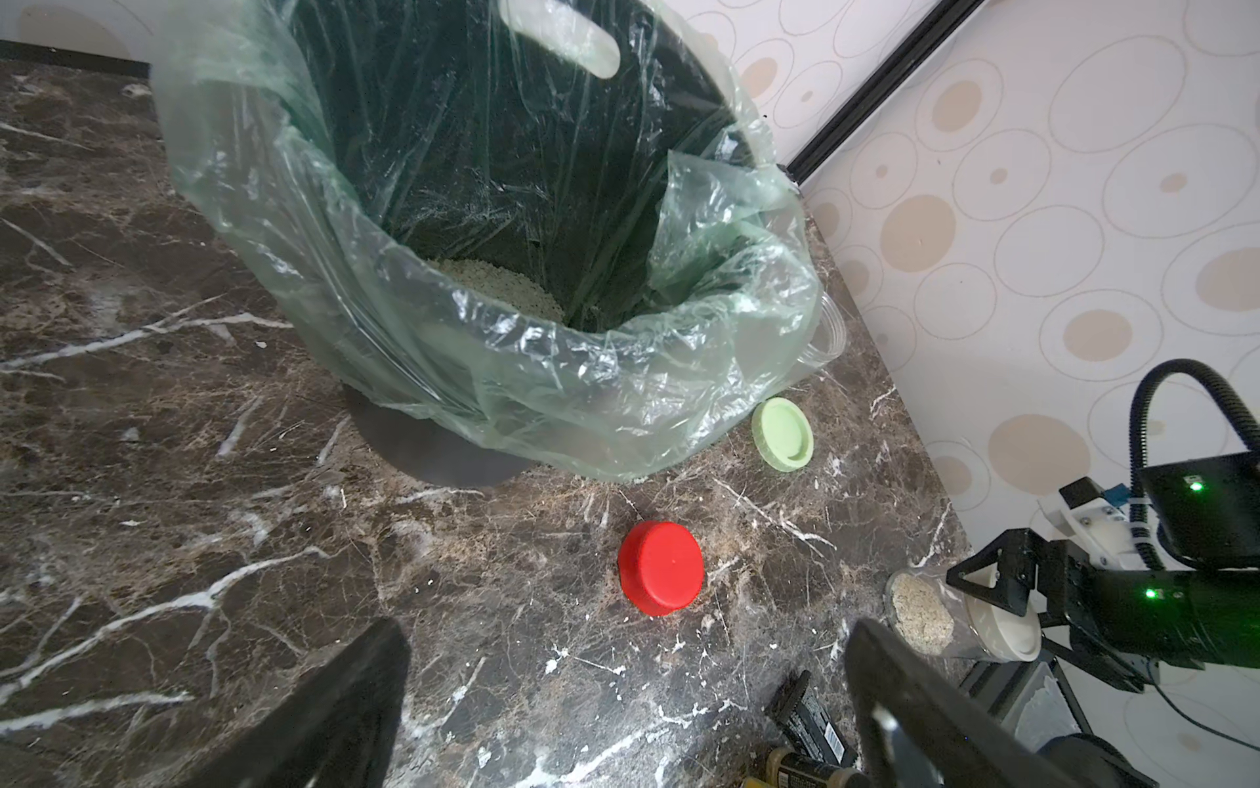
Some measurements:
Find the true width of the red lid. Approx. 7.2 centimeters.
The green bag or the red lid: which one is farther away from the camera? The red lid.
